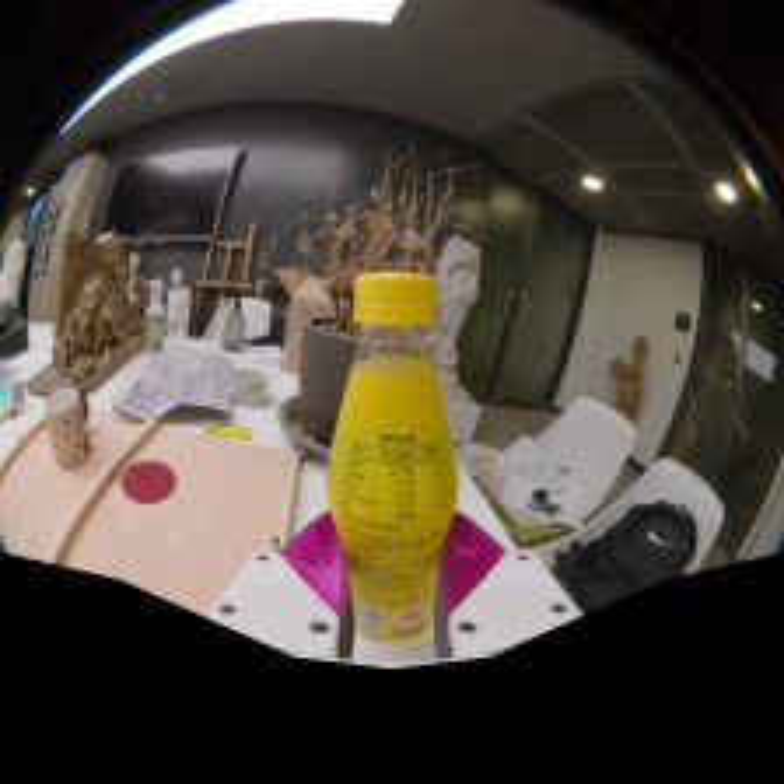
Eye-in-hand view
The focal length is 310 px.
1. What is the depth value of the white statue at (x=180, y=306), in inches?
74.4 inches
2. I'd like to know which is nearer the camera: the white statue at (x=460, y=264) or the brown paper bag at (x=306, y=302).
the brown paper bag
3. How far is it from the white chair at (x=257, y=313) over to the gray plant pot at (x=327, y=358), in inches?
58.1 inches
